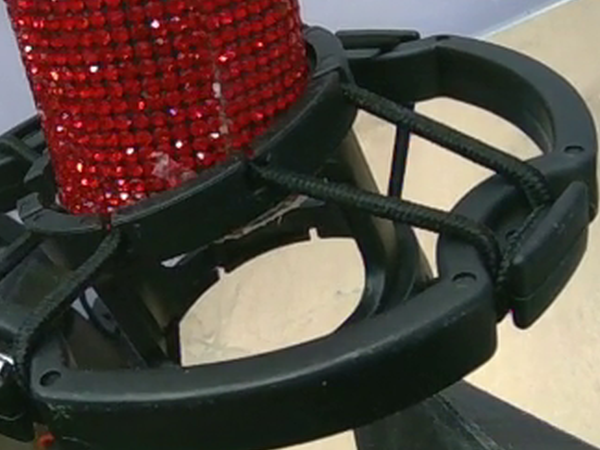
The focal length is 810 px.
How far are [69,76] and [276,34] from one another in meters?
0.03

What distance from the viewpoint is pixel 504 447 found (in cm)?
8.9

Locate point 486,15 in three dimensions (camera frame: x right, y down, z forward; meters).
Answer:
(0.136, -0.156, 0.622)

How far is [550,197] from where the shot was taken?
0.333 feet

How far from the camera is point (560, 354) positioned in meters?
0.38

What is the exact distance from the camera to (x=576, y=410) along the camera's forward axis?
1.170 ft

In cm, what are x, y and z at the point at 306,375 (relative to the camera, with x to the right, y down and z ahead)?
(0.0, 1.5, 8.1)

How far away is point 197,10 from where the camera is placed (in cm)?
10.1

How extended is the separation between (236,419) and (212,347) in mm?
440

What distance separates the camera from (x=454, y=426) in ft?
0.31

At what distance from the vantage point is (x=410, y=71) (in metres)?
0.13

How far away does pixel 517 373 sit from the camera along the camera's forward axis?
1.261 ft

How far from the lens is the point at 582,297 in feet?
1.29

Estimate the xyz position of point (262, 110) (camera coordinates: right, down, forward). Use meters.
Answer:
(-0.005, -0.015, 0.109)
